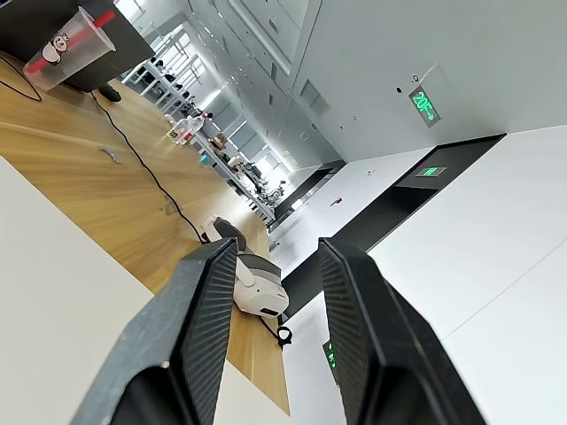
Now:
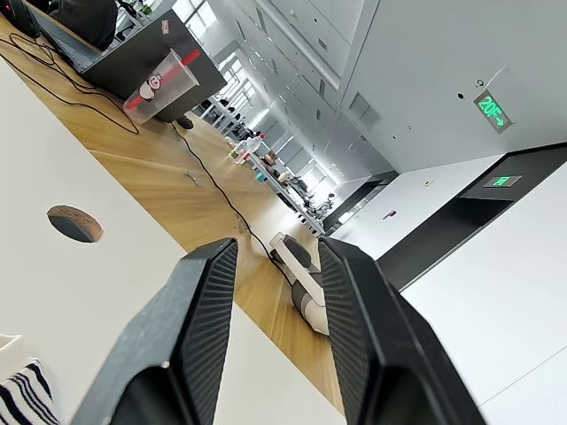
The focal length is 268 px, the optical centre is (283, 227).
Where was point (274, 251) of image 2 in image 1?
[204, 233]
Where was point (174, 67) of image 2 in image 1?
[85, 28]
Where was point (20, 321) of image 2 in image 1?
out of view
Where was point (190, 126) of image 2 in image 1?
[117, 98]
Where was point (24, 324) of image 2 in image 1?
out of view
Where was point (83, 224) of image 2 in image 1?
out of view
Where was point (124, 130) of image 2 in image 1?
[21, 96]
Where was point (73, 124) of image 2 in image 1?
out of view
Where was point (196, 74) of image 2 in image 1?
[112, 38]
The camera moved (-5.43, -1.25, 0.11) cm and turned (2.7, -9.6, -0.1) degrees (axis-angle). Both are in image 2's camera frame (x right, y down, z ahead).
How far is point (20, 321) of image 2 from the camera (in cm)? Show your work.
Match in image 1: out of view, so can't triangulate
Depth by eye ~ 17.1 cm
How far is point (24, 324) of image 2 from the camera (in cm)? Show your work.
Match in image 1: out of view, so can't triangulate
Depth by eye ~ 17.1 cm
